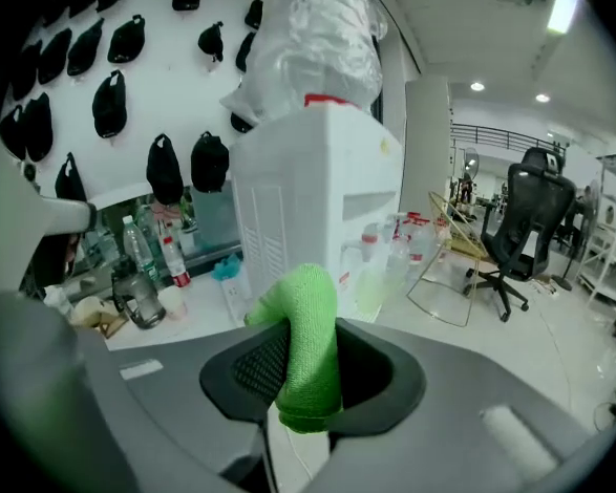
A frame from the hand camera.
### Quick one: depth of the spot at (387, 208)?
It's about 32 centimeters away.

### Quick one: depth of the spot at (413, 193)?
It's about 137 centimeters away.

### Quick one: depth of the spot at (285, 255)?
It's about 25 centimeters away.

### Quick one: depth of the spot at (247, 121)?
It's about 29 centimeters away.

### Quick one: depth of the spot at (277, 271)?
It's about 29 centimeters away.

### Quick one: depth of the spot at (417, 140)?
It's about 117 centimeters away.

